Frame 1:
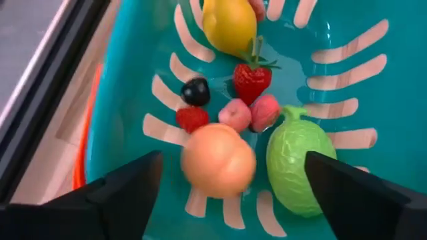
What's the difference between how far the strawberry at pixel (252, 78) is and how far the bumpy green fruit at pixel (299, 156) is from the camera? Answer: 33 millimeters.
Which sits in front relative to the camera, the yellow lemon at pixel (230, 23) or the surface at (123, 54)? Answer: The surface at (123, 54).
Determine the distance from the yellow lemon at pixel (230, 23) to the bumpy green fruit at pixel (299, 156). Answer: 113 millimeters.
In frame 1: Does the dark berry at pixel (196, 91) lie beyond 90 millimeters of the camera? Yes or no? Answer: Yes.
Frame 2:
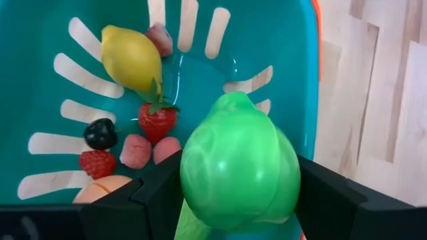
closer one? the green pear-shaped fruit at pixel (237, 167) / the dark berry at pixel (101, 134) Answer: The green pear-shaped fruit.
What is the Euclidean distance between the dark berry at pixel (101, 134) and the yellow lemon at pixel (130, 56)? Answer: 65 millimeters.
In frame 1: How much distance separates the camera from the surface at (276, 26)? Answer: 205 millimeters.
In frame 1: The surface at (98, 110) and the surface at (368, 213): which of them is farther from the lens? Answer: The surface at (98, 110).
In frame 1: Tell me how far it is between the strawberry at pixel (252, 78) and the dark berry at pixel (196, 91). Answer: 45 millimeters.
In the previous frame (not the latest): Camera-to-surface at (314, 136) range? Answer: 141 millimeters.
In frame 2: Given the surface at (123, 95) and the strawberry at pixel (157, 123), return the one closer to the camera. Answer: The strawberry at pixel (157, 123).
